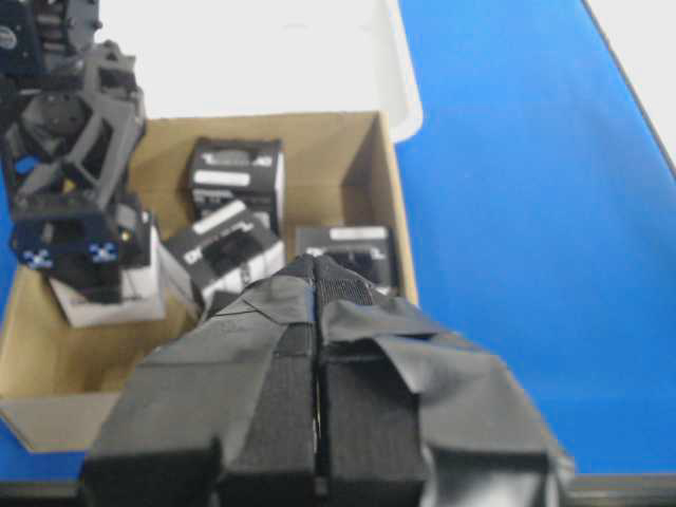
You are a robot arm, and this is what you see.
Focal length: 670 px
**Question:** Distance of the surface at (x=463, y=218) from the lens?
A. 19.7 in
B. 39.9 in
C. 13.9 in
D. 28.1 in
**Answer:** A.

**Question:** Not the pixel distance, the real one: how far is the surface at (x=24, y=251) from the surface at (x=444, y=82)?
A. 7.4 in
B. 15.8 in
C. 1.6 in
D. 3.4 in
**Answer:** B.

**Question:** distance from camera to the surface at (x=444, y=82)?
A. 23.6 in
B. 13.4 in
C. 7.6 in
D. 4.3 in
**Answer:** A.

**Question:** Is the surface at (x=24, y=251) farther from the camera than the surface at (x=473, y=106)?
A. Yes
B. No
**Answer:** B.

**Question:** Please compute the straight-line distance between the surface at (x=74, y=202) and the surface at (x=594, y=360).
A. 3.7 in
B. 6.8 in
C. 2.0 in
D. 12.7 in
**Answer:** D.

